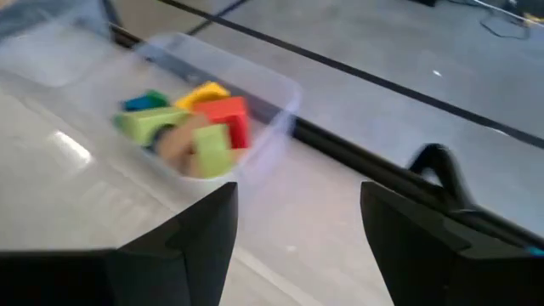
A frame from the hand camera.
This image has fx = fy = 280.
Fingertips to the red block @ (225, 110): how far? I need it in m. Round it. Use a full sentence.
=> Right now, the red block @ (225, 110) is 0.23 meters from the gripper tips.
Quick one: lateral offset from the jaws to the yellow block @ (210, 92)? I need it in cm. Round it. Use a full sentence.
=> The left/right displacement of the yellow block @ (210, 92) relative to the tool tip is 9 centimeters left.
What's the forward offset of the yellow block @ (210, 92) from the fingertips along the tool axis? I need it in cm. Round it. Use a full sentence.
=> Projected onto the approach axis, the distance from the fingertips to the yellow block @ (210, 92) comes to 25 centimeters.
